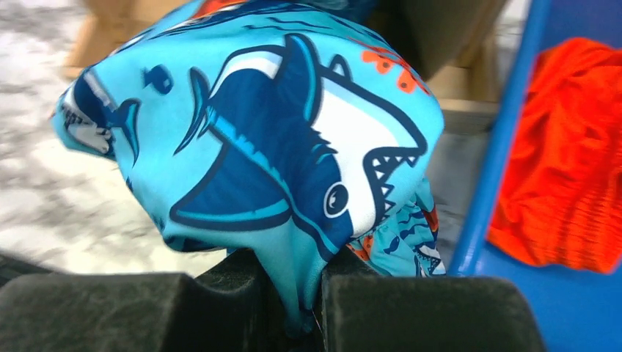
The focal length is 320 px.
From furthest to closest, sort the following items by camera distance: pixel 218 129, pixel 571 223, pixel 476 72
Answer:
pixel 476 72, pixel 571 223, pixel 218 129

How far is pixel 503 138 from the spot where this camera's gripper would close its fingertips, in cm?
23.2

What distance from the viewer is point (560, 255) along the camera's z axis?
1.020ft

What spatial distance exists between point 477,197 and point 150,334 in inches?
11.24

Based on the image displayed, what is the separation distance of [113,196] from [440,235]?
1.397 feet

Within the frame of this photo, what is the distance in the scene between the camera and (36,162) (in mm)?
451

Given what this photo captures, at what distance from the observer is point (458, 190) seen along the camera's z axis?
38.9cm

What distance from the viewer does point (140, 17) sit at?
20.08 inches

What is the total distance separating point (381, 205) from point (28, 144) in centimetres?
57.4

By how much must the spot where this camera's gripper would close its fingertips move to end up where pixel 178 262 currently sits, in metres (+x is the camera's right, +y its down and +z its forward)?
(-0.161, 0.086, 0.243)

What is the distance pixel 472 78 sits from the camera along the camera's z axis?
0.413 meters

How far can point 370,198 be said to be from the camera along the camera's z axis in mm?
96

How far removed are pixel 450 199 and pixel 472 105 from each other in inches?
4.44

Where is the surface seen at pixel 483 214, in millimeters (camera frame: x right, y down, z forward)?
(140, 30, 260)

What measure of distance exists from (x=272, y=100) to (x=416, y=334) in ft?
0.254

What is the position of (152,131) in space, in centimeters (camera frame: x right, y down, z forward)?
(-5.2, -1.5, 10.2)

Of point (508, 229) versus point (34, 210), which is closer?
point (508, 229)

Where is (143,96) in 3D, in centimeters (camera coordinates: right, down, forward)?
(-5.6, -2.7, 10.5)

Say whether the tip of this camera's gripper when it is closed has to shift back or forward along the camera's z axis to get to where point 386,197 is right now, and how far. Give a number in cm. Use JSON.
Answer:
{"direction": "back", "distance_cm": 5.2}

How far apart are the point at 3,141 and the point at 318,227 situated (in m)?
0.599

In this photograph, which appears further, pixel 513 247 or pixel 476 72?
pixel 476 72

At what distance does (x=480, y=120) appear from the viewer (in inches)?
15.00

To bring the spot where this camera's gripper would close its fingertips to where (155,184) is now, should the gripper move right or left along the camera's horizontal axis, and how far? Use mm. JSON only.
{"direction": "left", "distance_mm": 40}

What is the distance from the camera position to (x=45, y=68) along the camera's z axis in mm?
503

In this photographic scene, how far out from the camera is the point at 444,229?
377 millimetres

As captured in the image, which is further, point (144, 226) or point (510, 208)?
point (144, 226)

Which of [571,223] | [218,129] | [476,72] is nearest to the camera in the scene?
[218,129]
